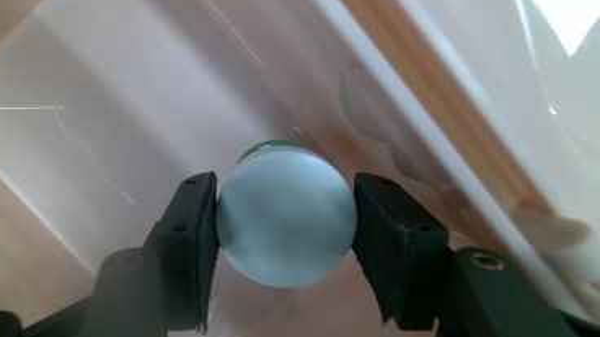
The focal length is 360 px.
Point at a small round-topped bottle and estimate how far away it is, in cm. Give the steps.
Pixel: (286, 225)
Edges: (229, 178), (343, 259)
Apparent size = √((343 - 229)² + (259 - 178)²) = 140 px
True size ≈ 3.5 cm
Depth = focal length · true size / apparent size = 360 · 3.5 / 140 = 9.0 cm
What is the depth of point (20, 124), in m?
0.19
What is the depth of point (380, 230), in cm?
8.0
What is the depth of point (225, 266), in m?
0.20
